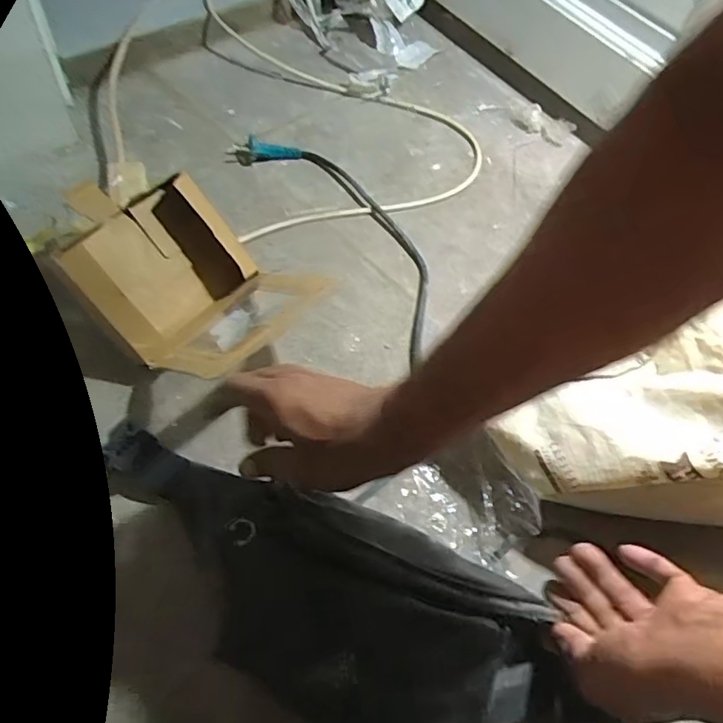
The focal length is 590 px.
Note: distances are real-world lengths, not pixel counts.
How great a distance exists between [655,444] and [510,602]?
174mm

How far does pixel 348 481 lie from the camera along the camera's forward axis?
1.244ft

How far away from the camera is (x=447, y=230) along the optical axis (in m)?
0.743

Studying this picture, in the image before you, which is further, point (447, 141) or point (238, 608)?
point (447, 141)

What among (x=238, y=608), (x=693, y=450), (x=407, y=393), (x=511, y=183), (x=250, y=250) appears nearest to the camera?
(x=407, y=393)

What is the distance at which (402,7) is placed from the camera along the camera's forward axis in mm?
921

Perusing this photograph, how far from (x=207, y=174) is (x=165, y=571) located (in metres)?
0.497

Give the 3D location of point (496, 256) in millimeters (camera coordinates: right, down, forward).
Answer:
(164, -127, 720)

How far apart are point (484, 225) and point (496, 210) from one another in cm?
4.3

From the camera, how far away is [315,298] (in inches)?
22.88

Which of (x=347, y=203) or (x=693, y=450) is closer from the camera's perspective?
(x=693, y=450)

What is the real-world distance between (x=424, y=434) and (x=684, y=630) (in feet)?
0.579

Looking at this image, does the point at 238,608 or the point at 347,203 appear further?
the point at 347,203

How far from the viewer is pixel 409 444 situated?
360mm

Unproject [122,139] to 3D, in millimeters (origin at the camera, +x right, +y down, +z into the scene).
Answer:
(-314, -292, 781)

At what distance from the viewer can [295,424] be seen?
0.372 m

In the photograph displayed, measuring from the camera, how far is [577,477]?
48.7 centimetres

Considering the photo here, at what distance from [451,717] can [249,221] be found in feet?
1.831

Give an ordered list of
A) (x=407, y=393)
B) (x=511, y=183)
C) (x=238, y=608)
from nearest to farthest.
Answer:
1. (x=407, y=393)
2. (x=238, y=608)
3. (x=511, y=183)

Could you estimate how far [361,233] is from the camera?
73.5 cm

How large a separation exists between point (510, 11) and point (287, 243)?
504 millimetres

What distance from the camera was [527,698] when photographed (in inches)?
16.67

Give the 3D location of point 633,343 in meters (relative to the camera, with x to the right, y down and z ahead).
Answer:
(0.144, -0.010, 0.314)
